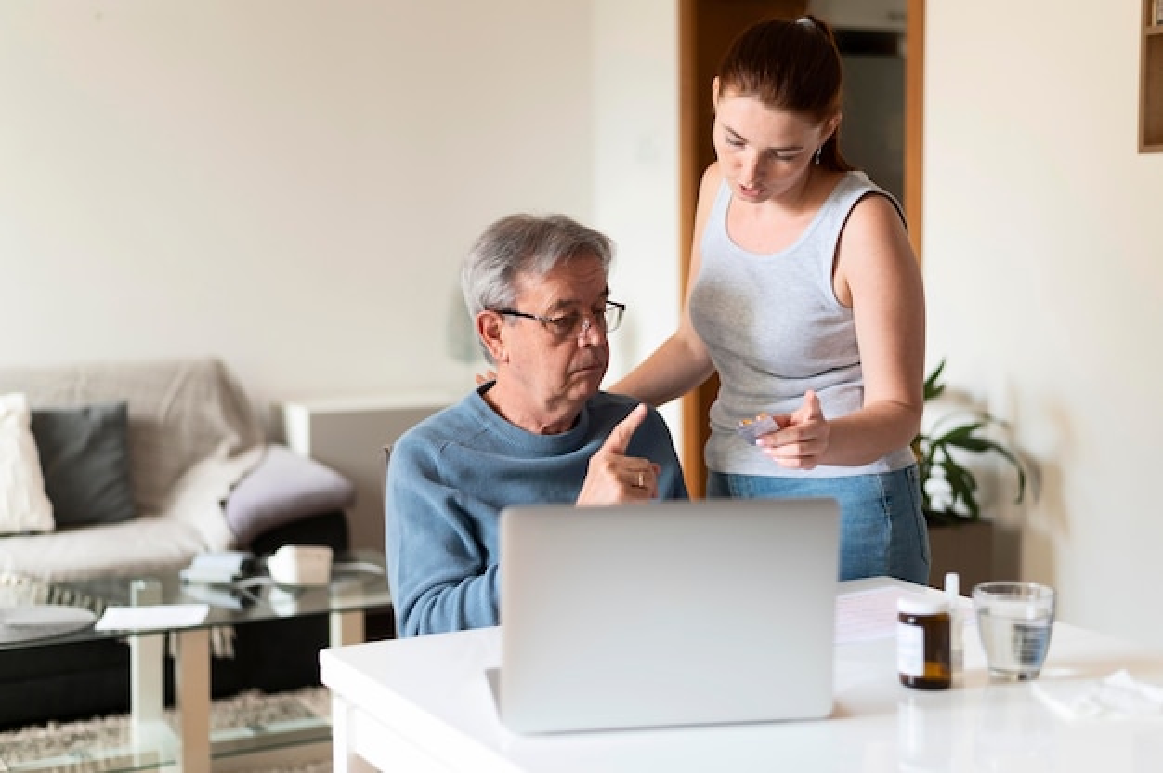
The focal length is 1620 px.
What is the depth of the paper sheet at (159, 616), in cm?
344.5
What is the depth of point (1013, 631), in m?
1.673
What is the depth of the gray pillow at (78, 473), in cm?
455.9
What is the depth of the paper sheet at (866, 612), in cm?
194.5
